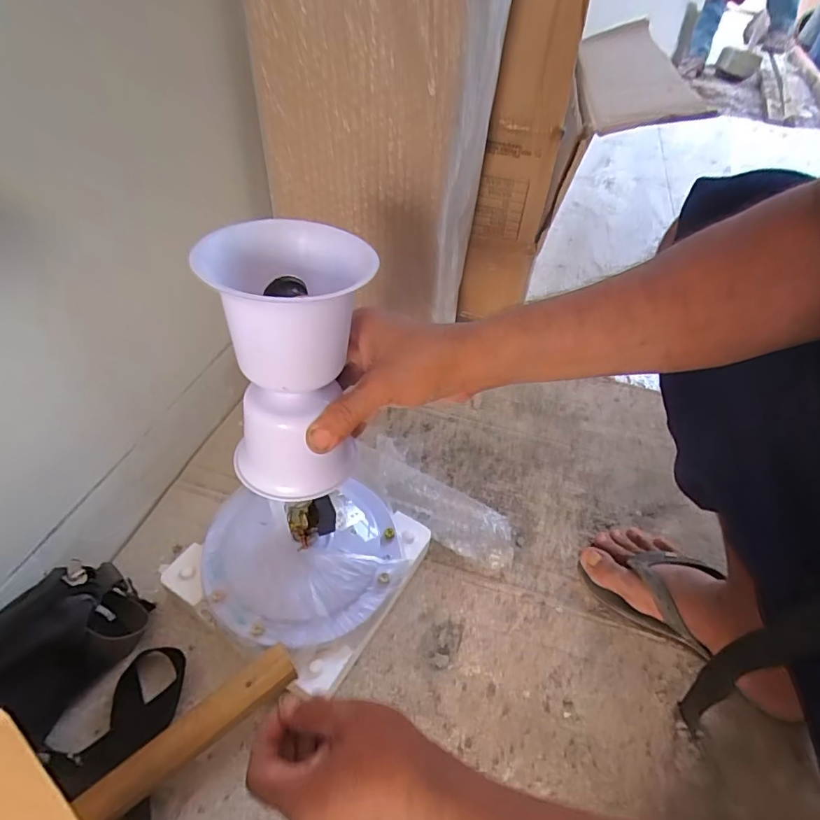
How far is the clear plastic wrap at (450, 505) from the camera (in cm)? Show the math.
Edge pixels: (377, 464), (513, 558)
Real size ≈ 19.8 cm
Size in pixels = √((513 − 377)² + (558 − 464)²) = 165 px
Focal length ≈ 510 px
Distance = focal length × real size / size in pixels = 510 × 19.8 / 165 = 61.2 cm
